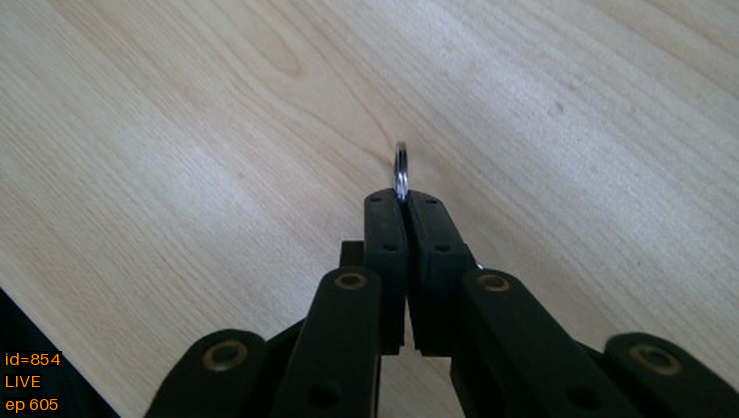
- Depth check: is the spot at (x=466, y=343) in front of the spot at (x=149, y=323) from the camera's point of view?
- yes
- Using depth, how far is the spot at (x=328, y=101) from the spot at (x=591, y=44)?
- 0.087m
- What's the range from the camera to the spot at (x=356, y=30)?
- 0.129m
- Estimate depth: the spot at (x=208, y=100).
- 0.134m
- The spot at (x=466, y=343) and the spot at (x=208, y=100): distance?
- 0.117m
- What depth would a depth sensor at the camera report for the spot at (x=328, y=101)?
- 0.130m
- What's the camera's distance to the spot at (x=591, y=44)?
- 0.121m
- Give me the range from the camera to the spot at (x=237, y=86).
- 0.133m
